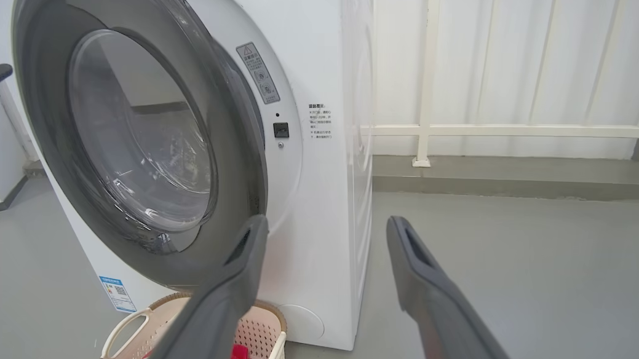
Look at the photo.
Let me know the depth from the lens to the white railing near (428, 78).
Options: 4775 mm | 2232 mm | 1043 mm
1043 mm
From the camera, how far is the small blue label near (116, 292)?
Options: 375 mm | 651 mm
651 mm
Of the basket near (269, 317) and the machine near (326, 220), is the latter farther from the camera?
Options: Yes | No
No
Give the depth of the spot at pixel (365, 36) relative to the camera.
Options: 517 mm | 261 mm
517 mm
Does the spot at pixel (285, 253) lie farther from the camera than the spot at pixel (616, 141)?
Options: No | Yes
No
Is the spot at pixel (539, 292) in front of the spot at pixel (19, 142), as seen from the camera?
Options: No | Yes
Yes
